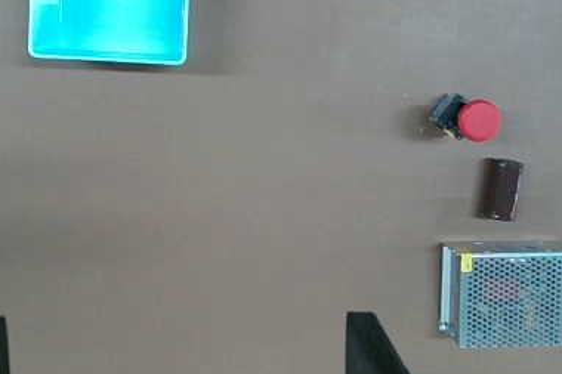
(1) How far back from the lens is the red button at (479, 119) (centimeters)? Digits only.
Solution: 52.7
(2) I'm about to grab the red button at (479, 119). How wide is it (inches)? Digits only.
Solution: 1.6
